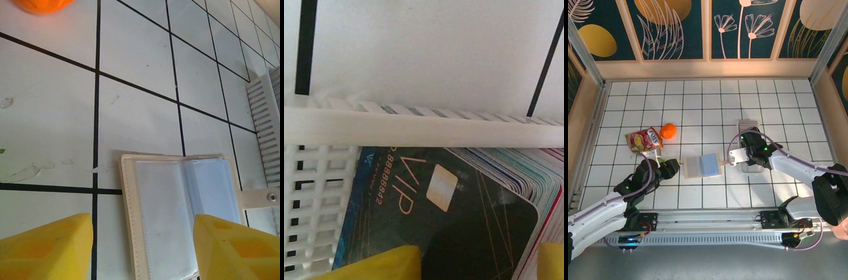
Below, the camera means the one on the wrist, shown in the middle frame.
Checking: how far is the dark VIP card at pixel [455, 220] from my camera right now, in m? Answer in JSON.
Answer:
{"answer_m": 0.087}
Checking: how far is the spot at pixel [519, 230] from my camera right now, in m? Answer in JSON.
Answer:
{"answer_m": 0.078}
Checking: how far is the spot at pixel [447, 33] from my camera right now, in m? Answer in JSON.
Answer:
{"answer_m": 0.115}
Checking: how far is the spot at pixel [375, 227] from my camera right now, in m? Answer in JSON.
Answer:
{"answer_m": 0.113}
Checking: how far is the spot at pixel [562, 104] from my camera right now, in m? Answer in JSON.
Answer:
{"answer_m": 0.160}
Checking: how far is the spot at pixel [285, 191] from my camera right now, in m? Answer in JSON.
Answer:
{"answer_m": 0.113}
